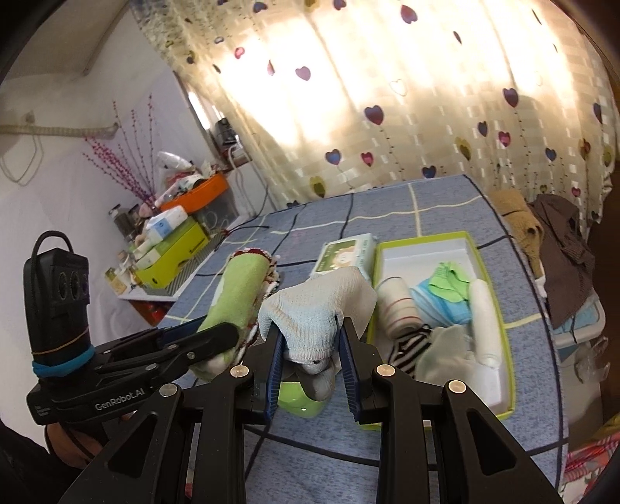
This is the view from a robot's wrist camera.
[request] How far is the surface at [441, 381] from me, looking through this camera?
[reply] 17.0cm from the camera.
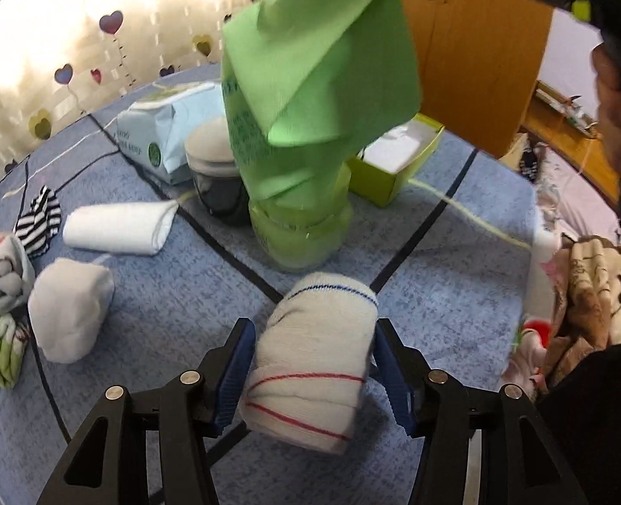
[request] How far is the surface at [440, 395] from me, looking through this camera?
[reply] 6.4cm from the camera.
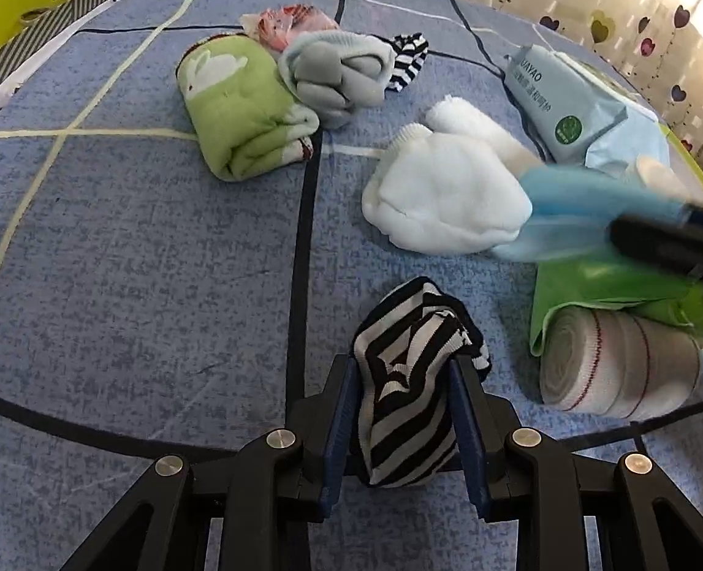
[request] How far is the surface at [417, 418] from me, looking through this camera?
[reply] 10.8cm from the camera.
